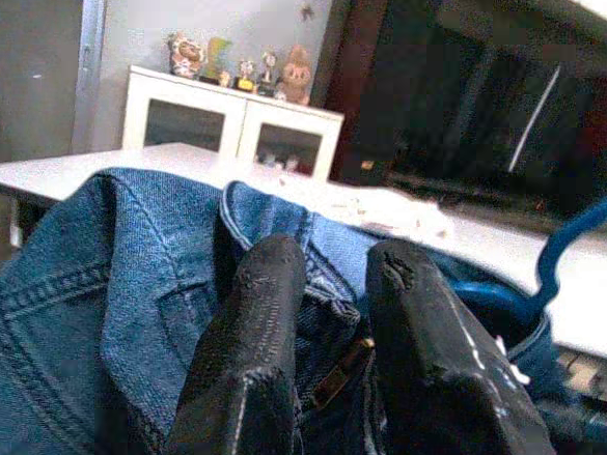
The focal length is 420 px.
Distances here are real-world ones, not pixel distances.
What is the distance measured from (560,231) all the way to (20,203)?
0.650 metres

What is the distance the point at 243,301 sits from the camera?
0.070m

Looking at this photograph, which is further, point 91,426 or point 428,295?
point 91,426

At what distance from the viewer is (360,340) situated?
11.3 centimetres

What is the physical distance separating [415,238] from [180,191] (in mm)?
714

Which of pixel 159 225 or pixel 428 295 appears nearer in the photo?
pixel 428 295

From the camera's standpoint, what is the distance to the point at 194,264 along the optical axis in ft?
0.398

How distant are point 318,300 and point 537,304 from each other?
0.104 metres

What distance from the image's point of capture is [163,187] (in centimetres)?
13.1

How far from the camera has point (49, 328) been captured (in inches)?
4.99

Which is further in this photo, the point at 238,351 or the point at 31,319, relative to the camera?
the point at 31,319

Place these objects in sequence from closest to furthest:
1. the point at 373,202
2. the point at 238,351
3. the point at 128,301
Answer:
the point at 238,351 → the point at 128,301 → the point at 373,202

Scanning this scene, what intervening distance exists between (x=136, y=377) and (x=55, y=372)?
0.046 meters

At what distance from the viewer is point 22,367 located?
0.417ft

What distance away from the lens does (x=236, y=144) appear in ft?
3.930

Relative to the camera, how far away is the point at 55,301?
5.00 inches

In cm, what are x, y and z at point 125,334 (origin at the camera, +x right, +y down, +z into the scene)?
(-4.5, 2.7, 10.5)

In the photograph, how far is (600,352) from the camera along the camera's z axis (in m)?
0.534

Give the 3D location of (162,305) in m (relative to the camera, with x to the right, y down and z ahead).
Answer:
(-0.038, 0.021, 0.112)

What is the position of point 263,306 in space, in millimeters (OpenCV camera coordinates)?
(-7, 13, 68)

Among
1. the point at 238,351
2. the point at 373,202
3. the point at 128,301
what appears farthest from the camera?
the point at 373,202

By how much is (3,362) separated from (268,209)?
0.308 ft
